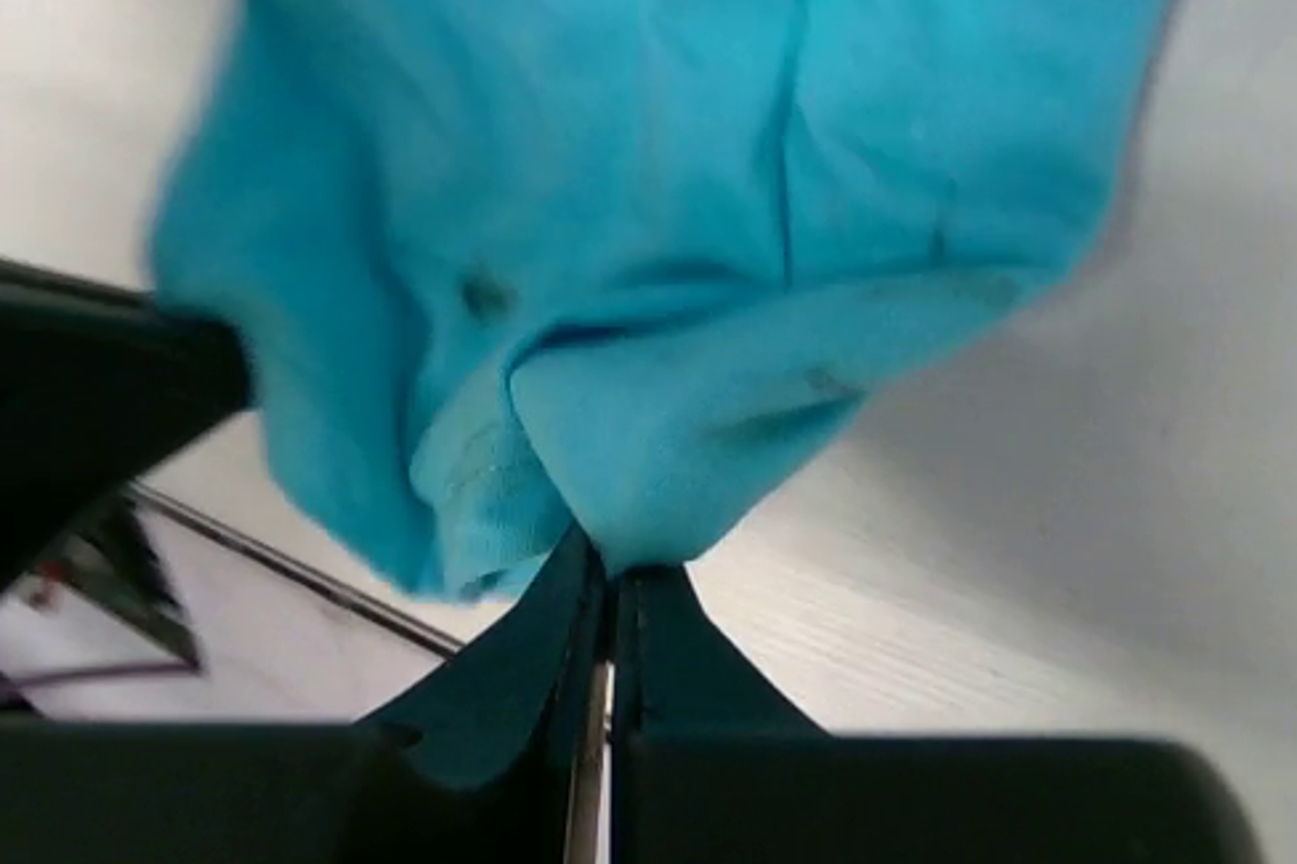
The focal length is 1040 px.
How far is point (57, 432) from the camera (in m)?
0.158
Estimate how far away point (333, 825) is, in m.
0.032
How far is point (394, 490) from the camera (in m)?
0.189
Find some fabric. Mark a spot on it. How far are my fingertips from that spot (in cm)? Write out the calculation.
Where the fingertips would meet: at (623, 544), depth ≈ 14.9 cm
Fabric: at (657, 107), depth ≈ 17.3 cm
Ahead = object depth − fingertip depth = 17.3 − 14.9 = 2.4 cm
Right of the fingertips ≈ 0.5 cm
Down from the fingertips ≈ -7.0 cm
Total distance = √(ahead² + right² + down²) = √(2.4² + 0.5² + (-7.0)²) = 7.4 cm
